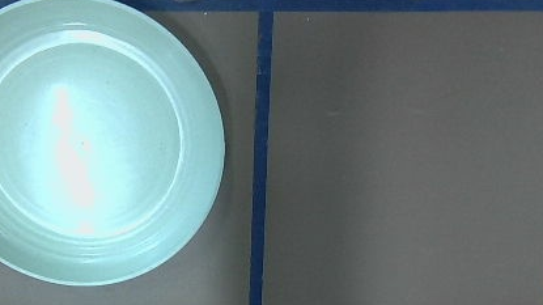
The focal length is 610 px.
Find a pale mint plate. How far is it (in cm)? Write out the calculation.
Location: (75, 135)
Opposite edges: (12, 266), (139, 12)
Size in pixels = sqrt((139 - 12)**2 + (266 - 12)**2) = 284 px
Actual size ~ 19.6 cm
Distance from the camera = focal length * actual size / size in pixels = 610 * 19.6 / 284 = 42.1 cm
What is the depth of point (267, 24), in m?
0.410
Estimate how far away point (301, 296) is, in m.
0.480
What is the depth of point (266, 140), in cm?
43.7
